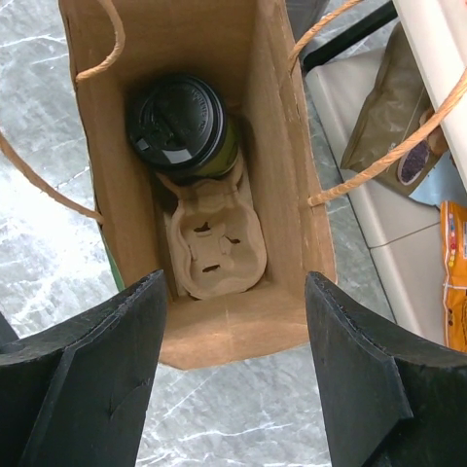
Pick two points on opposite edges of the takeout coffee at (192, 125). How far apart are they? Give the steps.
Physical size ≈ 8.2 cm
Edges: (142, 159), (223, 105)
Size in pixels = √((223 - 142)² + (159 - 105)²) = 97 px
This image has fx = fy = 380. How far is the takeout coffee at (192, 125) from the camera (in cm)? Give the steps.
Distance from the camera = focal length × physical size / size in pixels = 380 × 8.2 / 97 = 32.1 cm
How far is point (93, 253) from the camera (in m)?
0.445
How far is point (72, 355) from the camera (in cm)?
7.2
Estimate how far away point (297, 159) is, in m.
0.231
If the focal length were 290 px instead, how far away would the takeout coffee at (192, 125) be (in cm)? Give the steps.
Distance from the camera = focal length × physical size / size in pixels = 290 × 8.2 / 97 = 24.5 cm
